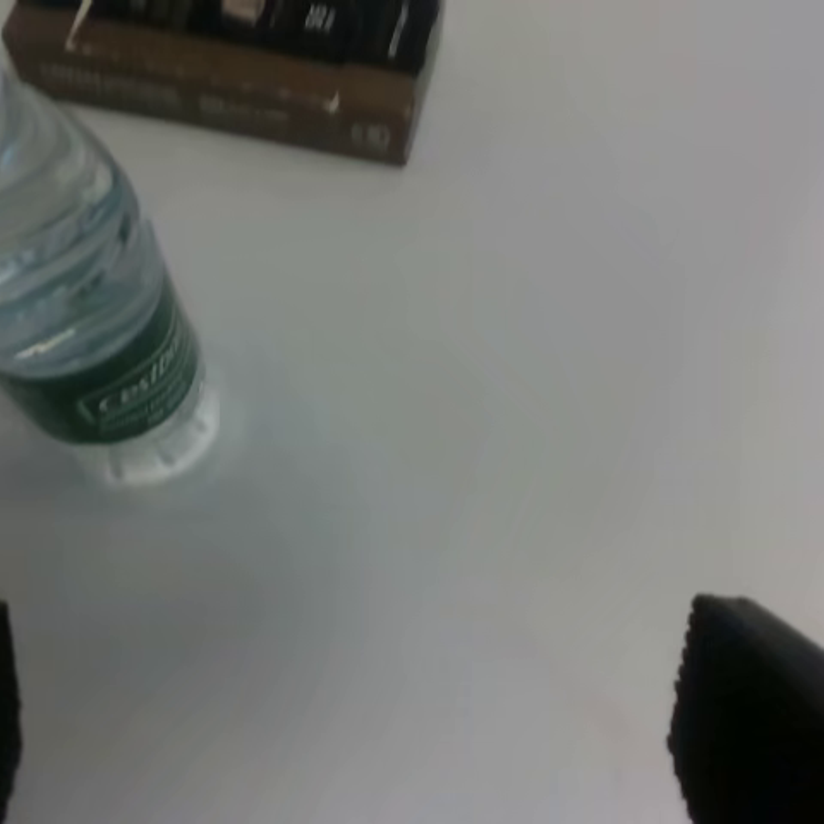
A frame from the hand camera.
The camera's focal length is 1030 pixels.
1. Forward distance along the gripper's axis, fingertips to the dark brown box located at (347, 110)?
Looks like 0.273 m.
